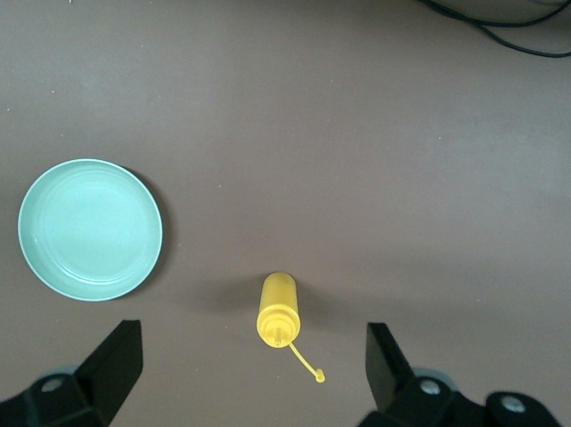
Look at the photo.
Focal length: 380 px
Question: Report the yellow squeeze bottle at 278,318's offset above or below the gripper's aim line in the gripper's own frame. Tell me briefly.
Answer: Move the gripper 10.6 centimeters down.

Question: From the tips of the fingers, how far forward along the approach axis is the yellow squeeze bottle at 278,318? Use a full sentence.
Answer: Along the gripper's pointing direction, the yellow squeeze bottle at 278,318 lies ahead of the fingertips by 23.7 centimeters.

